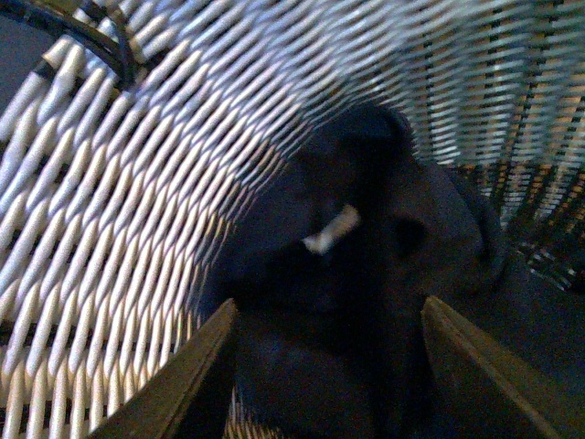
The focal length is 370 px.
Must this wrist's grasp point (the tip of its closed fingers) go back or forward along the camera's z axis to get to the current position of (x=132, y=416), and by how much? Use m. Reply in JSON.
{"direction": "back", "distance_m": 0.039}

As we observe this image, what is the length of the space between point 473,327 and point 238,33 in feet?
0.627

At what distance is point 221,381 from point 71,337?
0.142 meters

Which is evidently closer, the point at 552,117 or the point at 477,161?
the point at 552,117

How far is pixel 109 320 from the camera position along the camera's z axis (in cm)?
19.8

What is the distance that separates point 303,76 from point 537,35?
0.458 ft

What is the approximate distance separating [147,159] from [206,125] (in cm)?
4.4

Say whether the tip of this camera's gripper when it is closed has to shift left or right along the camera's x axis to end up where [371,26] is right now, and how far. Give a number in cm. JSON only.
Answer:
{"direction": "right", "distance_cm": 4.0}

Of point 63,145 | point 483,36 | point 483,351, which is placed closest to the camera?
point 483,351

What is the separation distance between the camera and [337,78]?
0.248 meters

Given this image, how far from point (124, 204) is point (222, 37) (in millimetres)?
106

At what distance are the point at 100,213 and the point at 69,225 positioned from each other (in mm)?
19

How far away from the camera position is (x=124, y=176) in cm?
19.5

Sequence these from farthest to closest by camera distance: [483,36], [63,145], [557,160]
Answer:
[557,160]
[483,36]
[63,145]

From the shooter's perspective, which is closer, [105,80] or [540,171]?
[105,80]

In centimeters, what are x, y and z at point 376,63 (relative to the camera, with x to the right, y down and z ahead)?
(5.6, -10.7, 24.3)

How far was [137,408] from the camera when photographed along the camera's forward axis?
0.198 feet

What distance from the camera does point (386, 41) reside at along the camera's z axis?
228 millimetres

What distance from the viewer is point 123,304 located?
207mm

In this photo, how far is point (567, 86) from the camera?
0.744 ft

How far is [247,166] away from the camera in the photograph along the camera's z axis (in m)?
0.259

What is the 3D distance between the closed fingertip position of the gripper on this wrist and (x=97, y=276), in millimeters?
147

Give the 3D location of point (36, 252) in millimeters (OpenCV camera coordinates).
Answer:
(-115, 13, 161)

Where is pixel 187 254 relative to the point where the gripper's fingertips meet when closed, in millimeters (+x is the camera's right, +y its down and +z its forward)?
(-80, -1, 148)

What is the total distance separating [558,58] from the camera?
21.6cm

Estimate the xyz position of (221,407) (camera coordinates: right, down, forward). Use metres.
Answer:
(-0.017, 0.043, 0.085)

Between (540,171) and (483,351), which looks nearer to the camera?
(483,351)
